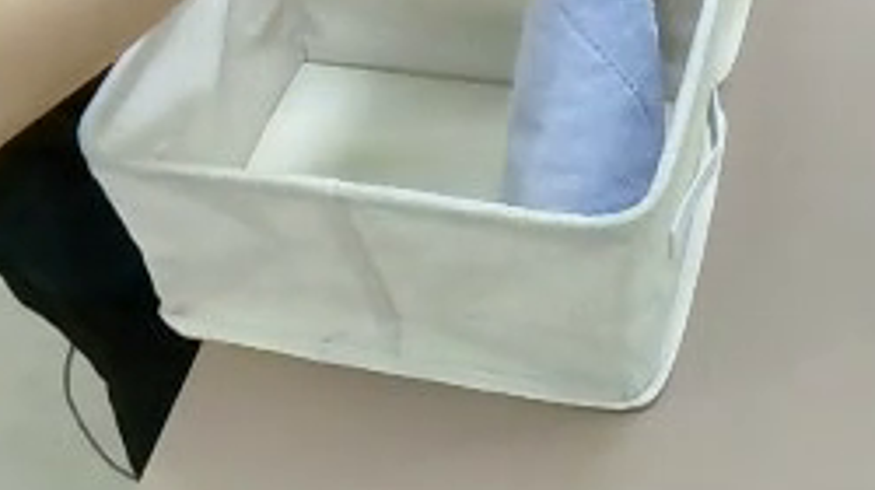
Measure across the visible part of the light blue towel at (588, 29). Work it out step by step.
Physical span ~ 6.3 cm
Edge pixels: (526, 24), (655, 35)
Apparent span = sqrt((655 - 526)**2 + (35 - 24)**2) = 129 px
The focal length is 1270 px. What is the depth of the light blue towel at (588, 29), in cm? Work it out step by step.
Distance from the camera = focal length * physical span / apparent span = 1270 * 6.3 / 129 = 62.0 cm
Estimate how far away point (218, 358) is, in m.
0.664
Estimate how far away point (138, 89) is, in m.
0.615
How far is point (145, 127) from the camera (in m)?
0.625
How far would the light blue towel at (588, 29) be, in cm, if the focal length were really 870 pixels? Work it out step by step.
Distance from the camera = focal length * physical span / apparent span = 870 * 6.3 / 129 = 42.5 cm
